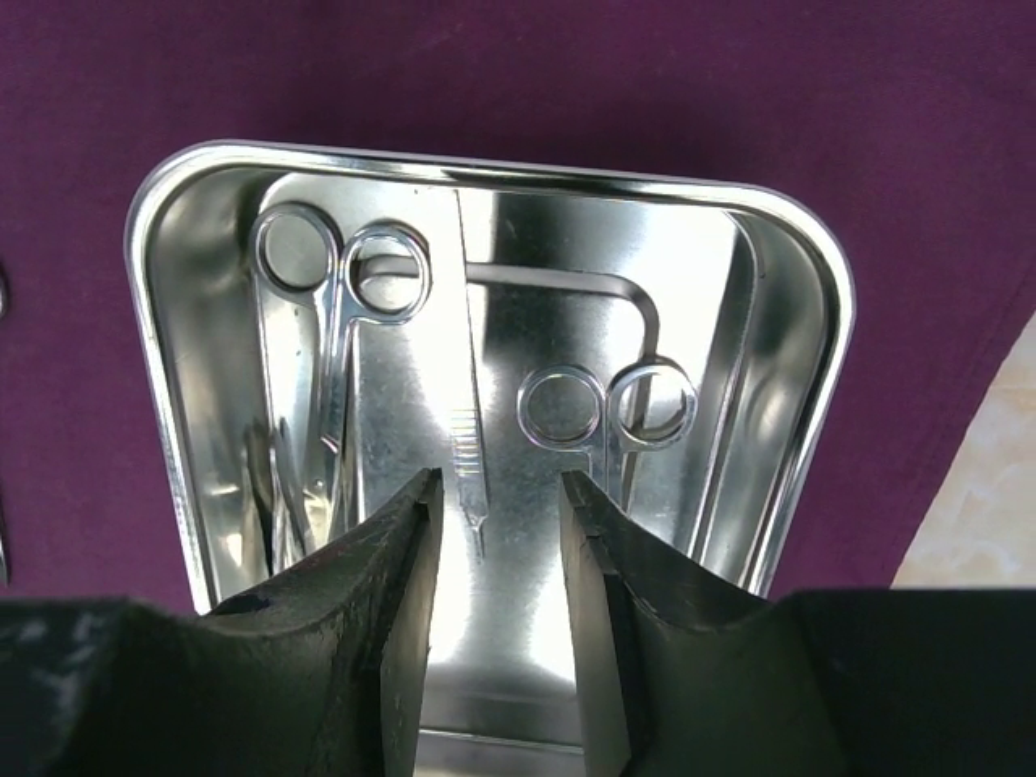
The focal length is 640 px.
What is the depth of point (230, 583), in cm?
19.6
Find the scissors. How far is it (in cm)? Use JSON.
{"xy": [606, 441], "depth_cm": 19.9}
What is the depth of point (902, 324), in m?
0.177
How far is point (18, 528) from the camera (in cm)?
23.3
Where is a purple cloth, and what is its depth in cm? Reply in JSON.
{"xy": [886, 114], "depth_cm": 15.6}
